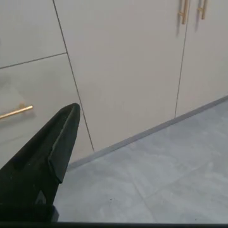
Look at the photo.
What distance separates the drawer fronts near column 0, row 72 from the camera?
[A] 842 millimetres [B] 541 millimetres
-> B
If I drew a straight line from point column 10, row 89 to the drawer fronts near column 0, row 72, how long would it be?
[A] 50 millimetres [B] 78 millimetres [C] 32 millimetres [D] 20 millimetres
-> A
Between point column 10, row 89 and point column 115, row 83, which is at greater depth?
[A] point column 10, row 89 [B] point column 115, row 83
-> B
